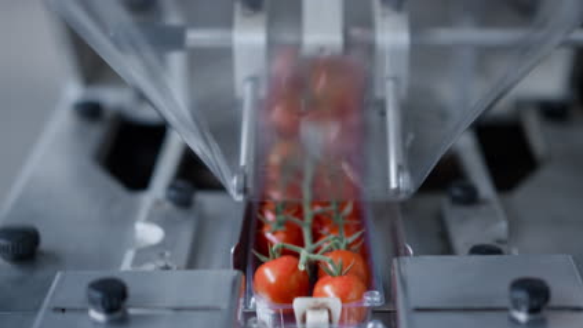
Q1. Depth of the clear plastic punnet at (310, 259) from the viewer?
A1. 37.2 inches

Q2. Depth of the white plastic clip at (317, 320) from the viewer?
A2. 34.3 inches

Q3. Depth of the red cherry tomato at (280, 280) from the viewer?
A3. 36.0 inches

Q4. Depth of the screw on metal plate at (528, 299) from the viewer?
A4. 33.5 inches

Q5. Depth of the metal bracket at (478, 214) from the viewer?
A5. 43.0 inches

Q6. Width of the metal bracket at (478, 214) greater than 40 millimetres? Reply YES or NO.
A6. YES

